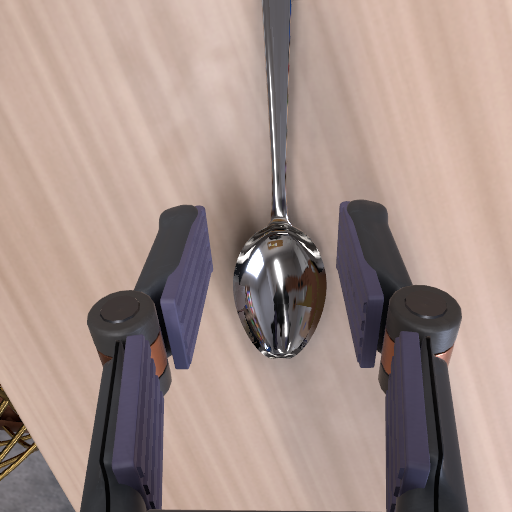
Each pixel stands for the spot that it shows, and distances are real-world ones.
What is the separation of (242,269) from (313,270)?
3.0cm

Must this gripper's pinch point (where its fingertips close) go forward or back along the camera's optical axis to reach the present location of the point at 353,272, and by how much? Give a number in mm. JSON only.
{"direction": "back", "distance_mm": 18}

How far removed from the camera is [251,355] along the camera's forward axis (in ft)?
0.725

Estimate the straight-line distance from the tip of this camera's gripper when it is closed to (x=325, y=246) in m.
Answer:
0.073

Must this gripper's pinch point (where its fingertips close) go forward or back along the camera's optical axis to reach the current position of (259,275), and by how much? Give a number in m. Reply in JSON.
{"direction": "forward", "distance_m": 0.069}

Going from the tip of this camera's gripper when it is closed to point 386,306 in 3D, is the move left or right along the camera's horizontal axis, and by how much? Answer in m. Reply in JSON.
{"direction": "right", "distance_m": 0.026}

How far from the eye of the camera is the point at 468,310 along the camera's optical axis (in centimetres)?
21.0

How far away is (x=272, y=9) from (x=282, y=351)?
138 millimetres

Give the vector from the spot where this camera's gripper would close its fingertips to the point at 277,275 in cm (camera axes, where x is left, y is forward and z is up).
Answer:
(-0.5, 7.0, -0.7)

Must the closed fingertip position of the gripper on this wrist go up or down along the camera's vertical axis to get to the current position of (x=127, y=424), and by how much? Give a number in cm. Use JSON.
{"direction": "down", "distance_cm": 2.7}

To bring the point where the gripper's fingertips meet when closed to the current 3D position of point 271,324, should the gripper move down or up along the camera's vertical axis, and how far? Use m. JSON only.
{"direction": "down", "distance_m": 0.029}

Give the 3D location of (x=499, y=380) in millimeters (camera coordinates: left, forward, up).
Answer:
(-113, 218, -58)

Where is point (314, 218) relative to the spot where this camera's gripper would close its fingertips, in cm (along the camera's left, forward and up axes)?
(-2.0, 6.5, 1.8)

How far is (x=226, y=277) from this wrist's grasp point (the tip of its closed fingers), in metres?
0.077

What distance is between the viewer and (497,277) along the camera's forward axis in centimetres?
20.5

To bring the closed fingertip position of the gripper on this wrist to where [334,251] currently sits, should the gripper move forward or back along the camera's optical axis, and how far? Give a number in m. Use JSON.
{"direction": "forward", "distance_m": 0.069}

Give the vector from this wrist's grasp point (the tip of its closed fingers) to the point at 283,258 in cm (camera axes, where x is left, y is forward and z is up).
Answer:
(-0.7, 6.7, 0.1)

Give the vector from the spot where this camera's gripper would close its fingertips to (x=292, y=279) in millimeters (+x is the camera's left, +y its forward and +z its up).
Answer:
(-11, 71, -8)

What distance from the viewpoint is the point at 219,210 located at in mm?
203

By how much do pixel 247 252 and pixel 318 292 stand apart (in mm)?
35
